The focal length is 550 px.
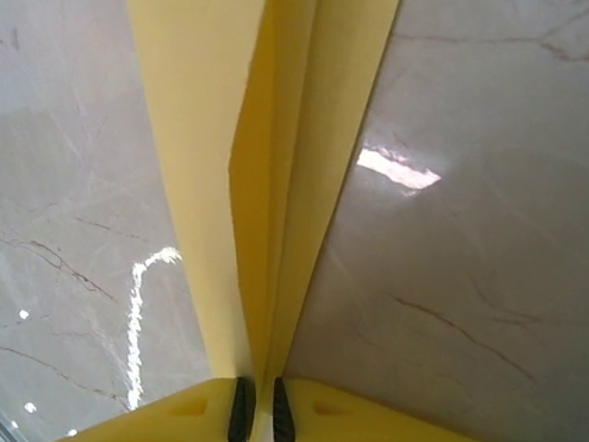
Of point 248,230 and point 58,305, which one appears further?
point 58,305

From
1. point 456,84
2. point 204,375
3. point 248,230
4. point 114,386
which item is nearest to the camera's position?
point 456,84

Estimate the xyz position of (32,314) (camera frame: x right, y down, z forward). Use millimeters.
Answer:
(-72, 26, 147)

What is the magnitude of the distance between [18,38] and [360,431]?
9.6 cm

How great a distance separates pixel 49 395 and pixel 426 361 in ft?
0.423

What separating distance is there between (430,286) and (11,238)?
11.4cm

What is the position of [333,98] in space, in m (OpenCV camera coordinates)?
(0.005, -0.015, 0.067)

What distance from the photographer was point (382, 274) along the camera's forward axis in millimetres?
74

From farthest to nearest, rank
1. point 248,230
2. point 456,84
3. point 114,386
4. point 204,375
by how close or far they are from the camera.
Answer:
point 114,386, point 204,375, point 248,230, point 456,84

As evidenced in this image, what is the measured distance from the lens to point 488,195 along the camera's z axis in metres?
0.062

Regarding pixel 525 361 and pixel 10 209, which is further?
pixel 10 209

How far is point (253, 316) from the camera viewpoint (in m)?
0.088

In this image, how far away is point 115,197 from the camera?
0.104 m

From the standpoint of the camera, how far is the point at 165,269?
102mm

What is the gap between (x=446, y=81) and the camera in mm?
60

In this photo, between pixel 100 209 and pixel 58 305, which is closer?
pixel 100 209

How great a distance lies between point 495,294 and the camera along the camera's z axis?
66mm

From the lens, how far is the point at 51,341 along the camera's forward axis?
146 millimetres

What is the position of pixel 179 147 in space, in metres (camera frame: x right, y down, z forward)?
(-0.019, -0.012, 0.088)

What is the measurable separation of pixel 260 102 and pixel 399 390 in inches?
1.75

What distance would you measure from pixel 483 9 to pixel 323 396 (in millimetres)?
56

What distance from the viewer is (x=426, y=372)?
0.075 metres
